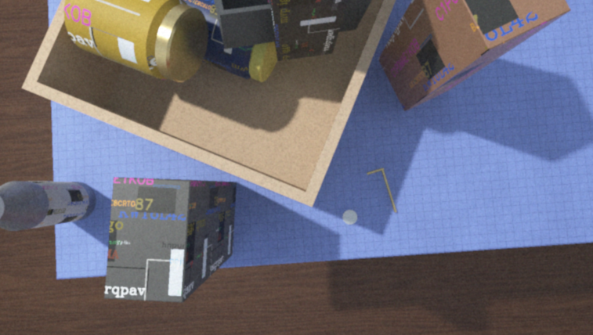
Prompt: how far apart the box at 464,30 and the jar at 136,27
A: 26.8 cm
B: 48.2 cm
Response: A

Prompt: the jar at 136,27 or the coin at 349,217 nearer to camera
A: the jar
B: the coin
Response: A

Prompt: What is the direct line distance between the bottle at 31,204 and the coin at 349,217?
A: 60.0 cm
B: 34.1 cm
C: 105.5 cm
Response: B

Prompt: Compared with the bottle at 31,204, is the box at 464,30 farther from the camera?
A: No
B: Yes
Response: A

